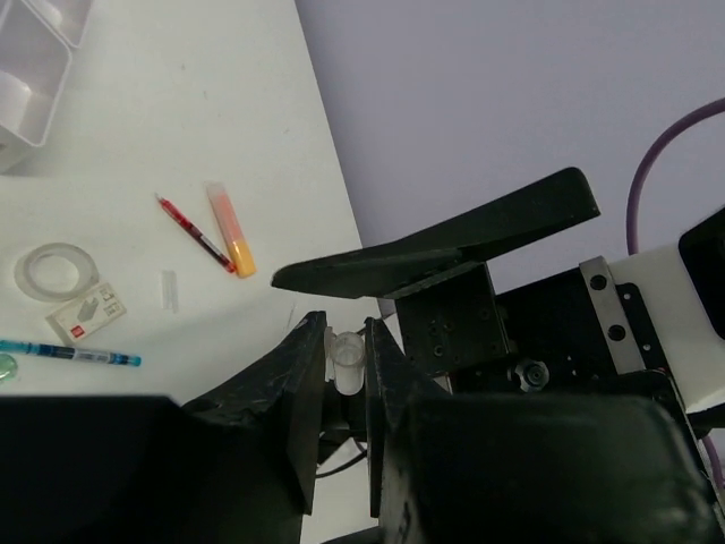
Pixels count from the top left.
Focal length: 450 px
From the viewpoint of this photo, the white eraser seen at x=86, y=317 is 37 cm away.
From the viewpoint of this photo, the red pen seen at x=195, y=232 is 49 cm away.
From the viewpoint of this photo, the blue pen seen at x=70, y=354 is 36 cm away.
From the viewpoint of this photo, the surface at x=552, y=184 is 17 cm away.
From the viewpoint of this photo, the surface at x=463, y=209 is 73 cm away.
From the viewpoint of this photo, the surface at x=122, y=297 is 42 cm away.
The 3D distance between the white eraser seen at x=86, y=317 and the surface at x=327, y=451 comes to 37 cm.
From where the picture was taken, the surface at x=457, y=493 is about 3 cm away.
